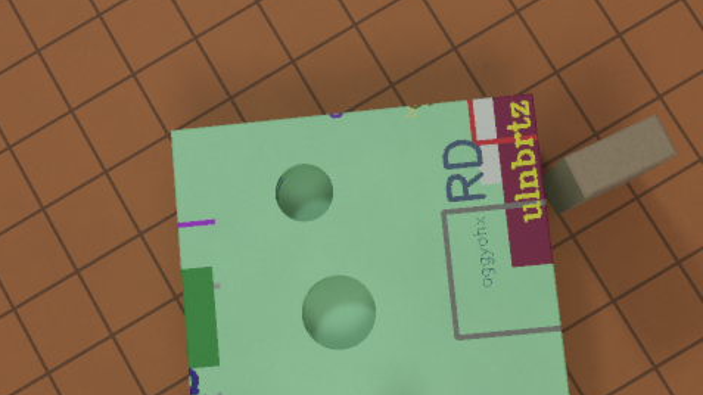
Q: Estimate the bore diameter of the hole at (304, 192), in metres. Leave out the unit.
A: 0.019
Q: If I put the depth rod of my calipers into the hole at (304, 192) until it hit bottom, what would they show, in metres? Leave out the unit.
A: 0.012
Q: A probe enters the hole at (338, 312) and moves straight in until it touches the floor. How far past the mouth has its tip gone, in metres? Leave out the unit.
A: 0.010
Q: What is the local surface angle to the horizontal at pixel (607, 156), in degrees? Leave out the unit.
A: 0
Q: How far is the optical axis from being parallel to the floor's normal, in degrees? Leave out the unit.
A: 7
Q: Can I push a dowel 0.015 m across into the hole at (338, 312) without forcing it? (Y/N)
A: Y
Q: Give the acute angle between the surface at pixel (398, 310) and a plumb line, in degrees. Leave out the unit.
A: 90
